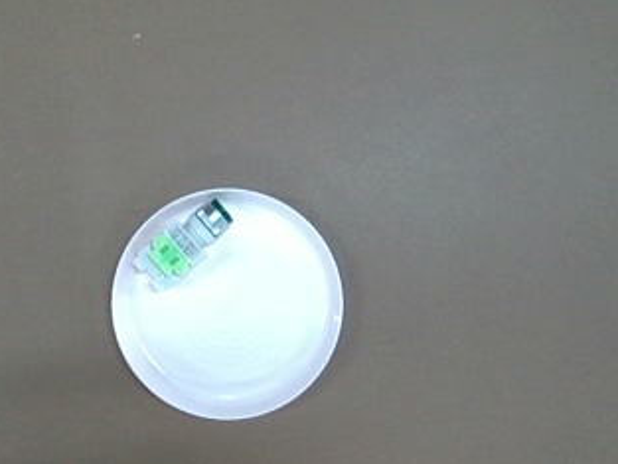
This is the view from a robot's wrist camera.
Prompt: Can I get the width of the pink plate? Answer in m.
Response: 0.187

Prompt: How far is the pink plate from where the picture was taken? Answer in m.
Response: 0.627

